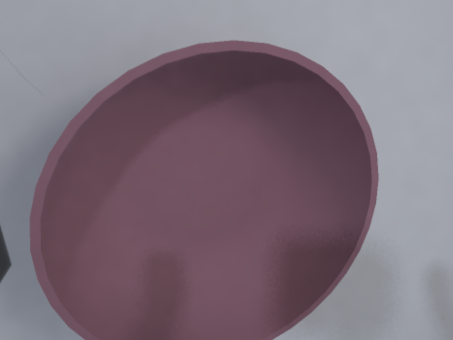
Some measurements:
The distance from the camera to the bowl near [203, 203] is 19.6cm.
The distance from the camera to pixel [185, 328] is 19.4cm.
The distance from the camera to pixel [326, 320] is 25.5cm.
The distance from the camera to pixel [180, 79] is 16.2cm.
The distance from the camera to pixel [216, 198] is 19.7cm.
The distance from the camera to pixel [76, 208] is 16.8cm.
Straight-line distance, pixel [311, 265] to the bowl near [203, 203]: 5.4cm.
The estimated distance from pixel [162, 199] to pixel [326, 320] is 12.4cm.
